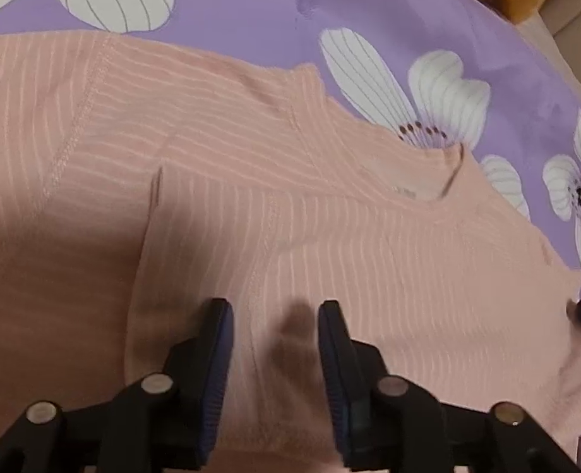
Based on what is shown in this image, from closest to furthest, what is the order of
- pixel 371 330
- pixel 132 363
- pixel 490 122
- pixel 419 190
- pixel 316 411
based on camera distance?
pixel 132 363
pixel 316 411
pixel 371 330
pixel 419 190
pixel 490 122

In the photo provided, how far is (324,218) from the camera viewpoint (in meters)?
0.16

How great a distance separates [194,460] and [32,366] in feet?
0.20

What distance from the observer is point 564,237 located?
1.072 ft

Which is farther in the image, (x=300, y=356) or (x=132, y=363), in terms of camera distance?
(x=300, y=356)

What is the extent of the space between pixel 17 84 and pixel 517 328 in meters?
0.29

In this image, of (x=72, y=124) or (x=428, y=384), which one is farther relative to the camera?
(x=428, y=384)

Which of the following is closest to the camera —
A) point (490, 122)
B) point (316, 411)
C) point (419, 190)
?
point (316, 411)

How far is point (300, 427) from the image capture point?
119mm

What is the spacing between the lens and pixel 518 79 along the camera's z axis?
0.925 ft

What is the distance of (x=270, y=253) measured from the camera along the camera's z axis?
141 mm

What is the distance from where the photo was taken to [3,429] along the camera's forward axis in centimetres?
7.6

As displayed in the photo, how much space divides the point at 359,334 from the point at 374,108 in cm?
13.7

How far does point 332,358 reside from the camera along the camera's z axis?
0.09 metres

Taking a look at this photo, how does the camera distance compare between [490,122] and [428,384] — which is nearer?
[428,384]

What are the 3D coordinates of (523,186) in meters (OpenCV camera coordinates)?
(0.214, -0.043, 0.308)

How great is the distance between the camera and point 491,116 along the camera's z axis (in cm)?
30.0

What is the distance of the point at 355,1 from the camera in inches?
8.88

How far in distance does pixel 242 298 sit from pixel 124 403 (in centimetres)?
6.6

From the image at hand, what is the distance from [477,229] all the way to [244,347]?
17.6 centimetres

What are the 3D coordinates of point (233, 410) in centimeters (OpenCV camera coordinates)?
(-1.7, 5.5, 11.2)

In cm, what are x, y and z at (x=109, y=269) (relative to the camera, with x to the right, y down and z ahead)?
(-5.5, 1.1, 11.0)

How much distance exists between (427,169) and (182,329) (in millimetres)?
175
